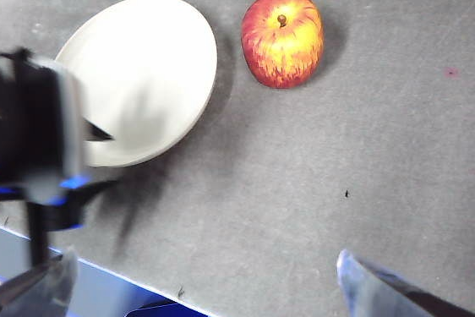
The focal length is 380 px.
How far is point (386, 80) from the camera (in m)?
0.332
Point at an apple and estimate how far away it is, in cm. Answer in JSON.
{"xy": [282, 28], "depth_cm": 30.6}
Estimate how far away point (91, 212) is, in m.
0.387
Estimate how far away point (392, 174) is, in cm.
30.7
